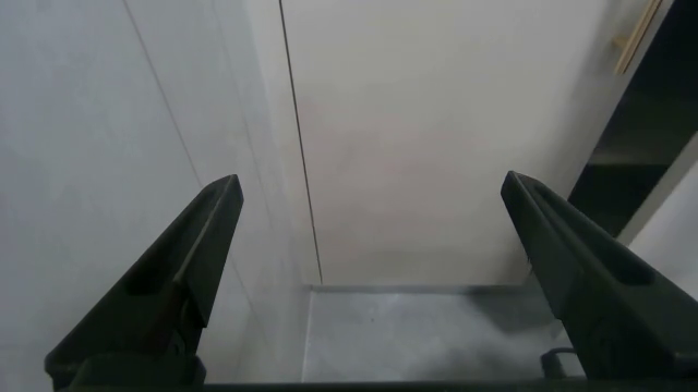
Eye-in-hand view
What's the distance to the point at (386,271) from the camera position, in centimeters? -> The point at (386,271) sits about 70.8 centimeters away.
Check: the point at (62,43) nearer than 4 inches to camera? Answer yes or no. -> no
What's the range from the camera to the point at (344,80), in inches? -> Depth: 17.8 inches.
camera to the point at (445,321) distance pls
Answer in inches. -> Maybe 30.0 inches.
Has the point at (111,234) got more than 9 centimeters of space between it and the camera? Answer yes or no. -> yes
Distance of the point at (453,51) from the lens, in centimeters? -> I'd say 42.3 centimeters.
